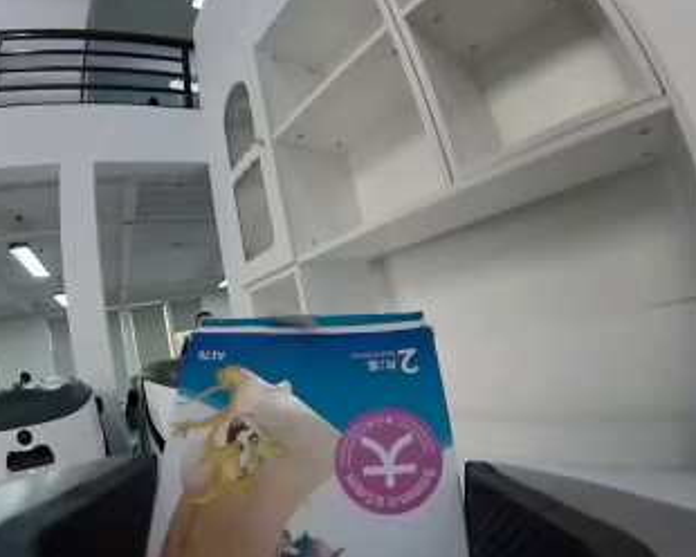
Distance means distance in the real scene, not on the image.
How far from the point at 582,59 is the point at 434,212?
1.332 ft

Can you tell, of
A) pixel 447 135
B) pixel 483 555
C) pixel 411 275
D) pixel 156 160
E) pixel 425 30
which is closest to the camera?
pixel 483 555

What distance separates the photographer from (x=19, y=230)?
2318 millimetres

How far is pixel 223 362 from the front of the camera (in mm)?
94

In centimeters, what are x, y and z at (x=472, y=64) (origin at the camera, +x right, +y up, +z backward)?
(26.3, 44.3, -63.4)

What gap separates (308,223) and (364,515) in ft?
2.523

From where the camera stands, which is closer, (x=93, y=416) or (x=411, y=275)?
(x=411, y=275)

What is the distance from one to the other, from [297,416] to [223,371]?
0.026 metres

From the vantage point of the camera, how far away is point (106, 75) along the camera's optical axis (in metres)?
2.048

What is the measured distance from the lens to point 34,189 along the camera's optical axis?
202.9 centimetres

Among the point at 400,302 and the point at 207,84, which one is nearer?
the point at 400,302

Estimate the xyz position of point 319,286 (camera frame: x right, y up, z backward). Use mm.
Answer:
(-65, -18, -784)

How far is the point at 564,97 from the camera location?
0.542 meters

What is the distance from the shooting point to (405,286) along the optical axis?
90.9 centimetres

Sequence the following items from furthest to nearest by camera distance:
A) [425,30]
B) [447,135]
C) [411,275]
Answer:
1. [411,275]
2. [425,30]
3. [447,135]

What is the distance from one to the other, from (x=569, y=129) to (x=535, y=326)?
41.3 cm

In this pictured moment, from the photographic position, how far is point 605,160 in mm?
423

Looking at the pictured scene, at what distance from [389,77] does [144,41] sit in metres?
2.778

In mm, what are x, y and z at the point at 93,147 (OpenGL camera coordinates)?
(-1574, 861, -1729)

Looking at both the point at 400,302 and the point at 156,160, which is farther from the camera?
the point at 156,160

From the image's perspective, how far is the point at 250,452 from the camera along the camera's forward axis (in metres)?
0.078

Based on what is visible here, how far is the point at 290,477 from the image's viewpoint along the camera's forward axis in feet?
0.246

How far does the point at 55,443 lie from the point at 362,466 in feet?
4.376
